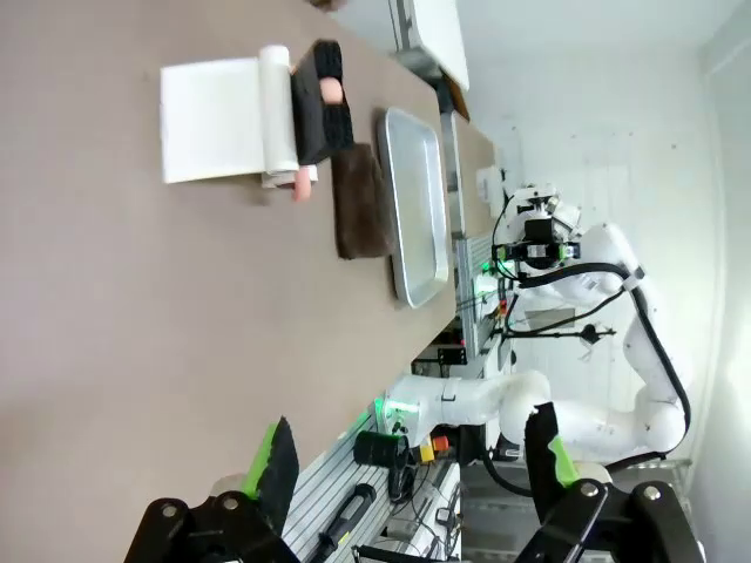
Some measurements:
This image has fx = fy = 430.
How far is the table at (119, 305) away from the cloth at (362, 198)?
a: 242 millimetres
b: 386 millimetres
b
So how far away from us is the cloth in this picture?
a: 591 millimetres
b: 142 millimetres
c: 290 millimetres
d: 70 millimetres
a
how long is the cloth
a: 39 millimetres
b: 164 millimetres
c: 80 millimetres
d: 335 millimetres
b
